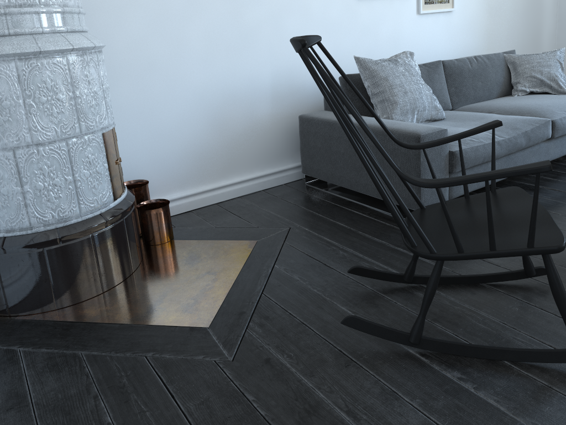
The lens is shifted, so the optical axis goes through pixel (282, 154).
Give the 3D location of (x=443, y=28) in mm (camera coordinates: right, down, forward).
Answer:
(1338, -1048, 4056)

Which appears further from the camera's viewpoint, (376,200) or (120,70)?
(376,200)

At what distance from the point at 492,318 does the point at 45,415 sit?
1.46 meters

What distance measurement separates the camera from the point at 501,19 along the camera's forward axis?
176 inches

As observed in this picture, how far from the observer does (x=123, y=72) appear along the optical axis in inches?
105

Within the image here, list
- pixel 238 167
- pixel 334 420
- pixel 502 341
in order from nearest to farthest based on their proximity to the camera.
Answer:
1. pixel 334 420
2. pixel 502 341
3. pixel 238 167

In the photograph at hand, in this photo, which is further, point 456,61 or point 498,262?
point 456,61

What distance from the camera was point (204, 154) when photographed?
302 centimetres

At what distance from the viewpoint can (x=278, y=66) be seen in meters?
3.22

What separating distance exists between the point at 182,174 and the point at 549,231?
2.06 m

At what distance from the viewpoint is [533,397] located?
1334 mm

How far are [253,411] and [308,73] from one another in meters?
2.38

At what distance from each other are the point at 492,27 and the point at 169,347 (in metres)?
4.02

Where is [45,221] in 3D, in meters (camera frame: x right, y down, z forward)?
(-0.94, 0.27, 1.93)

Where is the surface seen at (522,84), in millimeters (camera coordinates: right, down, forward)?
(1876, -544, 3819)

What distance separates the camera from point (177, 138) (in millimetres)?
2898

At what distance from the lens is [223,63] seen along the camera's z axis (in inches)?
118

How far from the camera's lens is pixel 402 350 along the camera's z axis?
1571mm

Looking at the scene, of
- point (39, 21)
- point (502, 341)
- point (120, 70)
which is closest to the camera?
point (502, 341)

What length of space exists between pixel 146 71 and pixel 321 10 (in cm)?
130

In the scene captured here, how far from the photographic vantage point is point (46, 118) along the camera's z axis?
6.12 feet

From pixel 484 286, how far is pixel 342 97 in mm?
1035

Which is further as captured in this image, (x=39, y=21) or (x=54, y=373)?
(x=39, y=21)
